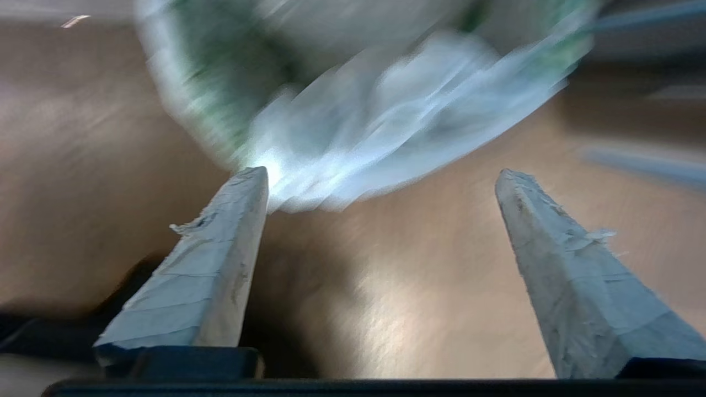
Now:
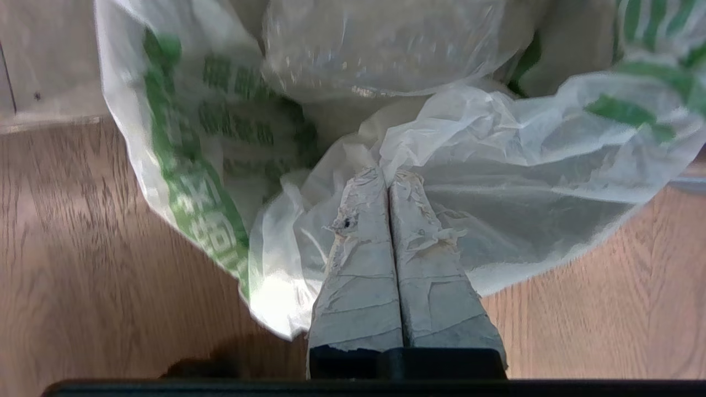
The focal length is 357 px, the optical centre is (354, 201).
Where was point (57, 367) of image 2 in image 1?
[32, 257]
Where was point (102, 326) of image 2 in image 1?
[78, 224]
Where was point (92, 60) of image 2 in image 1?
out of view
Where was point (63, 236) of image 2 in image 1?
[41, 136]
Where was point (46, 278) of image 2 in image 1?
[23, 174]
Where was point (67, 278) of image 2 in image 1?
[45, 176]
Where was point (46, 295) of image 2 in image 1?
[22, 190]
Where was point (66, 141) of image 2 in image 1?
[47, 42]
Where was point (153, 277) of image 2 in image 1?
[130, 184]
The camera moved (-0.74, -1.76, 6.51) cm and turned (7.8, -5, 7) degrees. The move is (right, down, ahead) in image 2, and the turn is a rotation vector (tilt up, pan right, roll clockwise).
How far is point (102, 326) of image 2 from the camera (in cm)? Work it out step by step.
In image 1: (78, 224)
Lens distortion: small
Corrected for the turn = (78, 224) rotated by (-7.8, 5, -7) degrees = (126, 301)
Parallax in y = 301 - 326 = -25 px
Pixels from centre = 301 - 201 = 100 px
Depth = (focal length × move down - pixels from centre × move ahead) / parallax = (357 × (-1.76) - 100 × 6.51) / (-25) = (-628.32 - 651) / (-25) = -1279.32 / (-25) = 51.2 cm
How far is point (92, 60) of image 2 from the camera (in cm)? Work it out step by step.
In image 1: out of view, so can't triangulate
Depth by eye ≈ 43.9 cm
